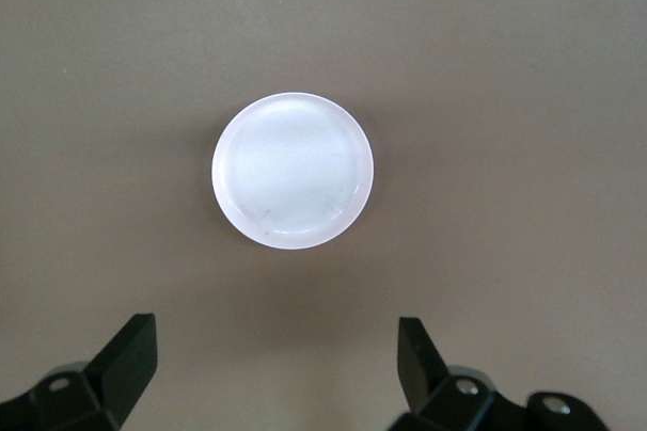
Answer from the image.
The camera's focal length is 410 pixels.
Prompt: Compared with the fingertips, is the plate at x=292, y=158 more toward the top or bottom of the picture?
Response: top

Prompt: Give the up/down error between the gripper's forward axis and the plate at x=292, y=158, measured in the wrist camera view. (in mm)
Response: up 43 mm

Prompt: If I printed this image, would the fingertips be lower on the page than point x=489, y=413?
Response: no

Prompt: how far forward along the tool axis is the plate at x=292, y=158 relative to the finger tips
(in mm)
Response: approx. 329 mm

